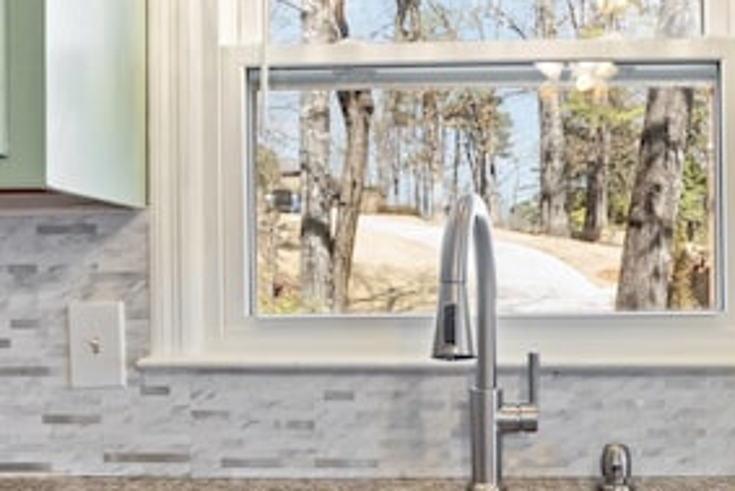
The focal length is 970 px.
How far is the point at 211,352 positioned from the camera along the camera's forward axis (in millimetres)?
1539

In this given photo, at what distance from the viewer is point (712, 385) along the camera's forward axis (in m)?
1.40

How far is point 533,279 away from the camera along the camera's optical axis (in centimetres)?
151

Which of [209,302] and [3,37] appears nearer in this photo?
[3,37]

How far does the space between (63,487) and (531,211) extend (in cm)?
82

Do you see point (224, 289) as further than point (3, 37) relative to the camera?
Yes

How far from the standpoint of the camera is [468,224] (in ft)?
4.24

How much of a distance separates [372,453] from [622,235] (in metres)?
0.52

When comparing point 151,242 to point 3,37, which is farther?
point 151,242

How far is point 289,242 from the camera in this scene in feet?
5.21

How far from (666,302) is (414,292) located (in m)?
0.40

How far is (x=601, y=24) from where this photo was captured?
60.5 inches

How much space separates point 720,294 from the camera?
1465mm

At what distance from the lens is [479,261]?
133 cm

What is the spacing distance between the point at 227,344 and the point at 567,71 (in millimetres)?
691

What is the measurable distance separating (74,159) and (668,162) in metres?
0.88

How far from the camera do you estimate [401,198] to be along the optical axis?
1.57 meters

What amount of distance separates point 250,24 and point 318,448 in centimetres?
68

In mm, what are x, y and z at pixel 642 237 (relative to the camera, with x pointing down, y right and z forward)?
(-12, 440, 1505)

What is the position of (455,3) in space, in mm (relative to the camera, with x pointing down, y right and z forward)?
(-389, 146, 1575)

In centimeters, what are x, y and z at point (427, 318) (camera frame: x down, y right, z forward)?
(12, 10, 152)
